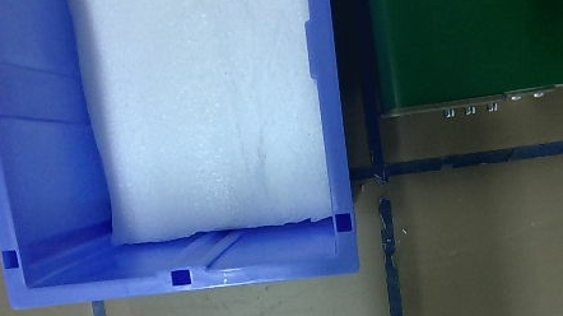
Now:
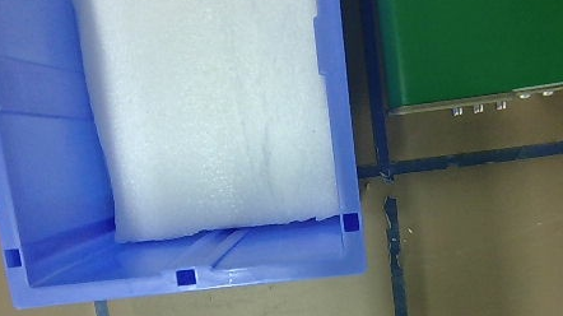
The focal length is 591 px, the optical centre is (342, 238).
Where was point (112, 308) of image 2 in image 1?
[110, 309]
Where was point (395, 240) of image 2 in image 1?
[390, 240]
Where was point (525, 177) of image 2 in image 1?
[518, 178]
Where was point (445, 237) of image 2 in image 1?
[439, 238]
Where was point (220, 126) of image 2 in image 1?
[216, 129]
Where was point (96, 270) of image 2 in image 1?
[92, 272]
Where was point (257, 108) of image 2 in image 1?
[252, 111]
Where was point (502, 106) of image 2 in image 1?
[494, 108]
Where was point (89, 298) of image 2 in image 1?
[86, 299]
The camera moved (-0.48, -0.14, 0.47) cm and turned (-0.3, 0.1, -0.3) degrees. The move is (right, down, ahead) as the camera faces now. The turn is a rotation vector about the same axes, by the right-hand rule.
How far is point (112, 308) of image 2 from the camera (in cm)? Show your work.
Same point in image 1: (110, 309)
Lens distortion: small
Without the rotation = (110, 309) rotated by (0.3, -0.1, 0.3) degrees = (109, 305)
Parallax in x = 109 − 112 = -3 px, too small to triangulate
Depth ≈ 47.8 cm
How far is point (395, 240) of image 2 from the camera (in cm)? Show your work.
Same point in image 1: (390, 240)
Lens distortion: small
Without the rotation = (390, 240) rotated by (0.3, -0.1, 0.3) degrees = (389, 237)
Parallax in x = 389 − 395 = -6 px, too small to triangulate
Depth ≈ 46.8 cm
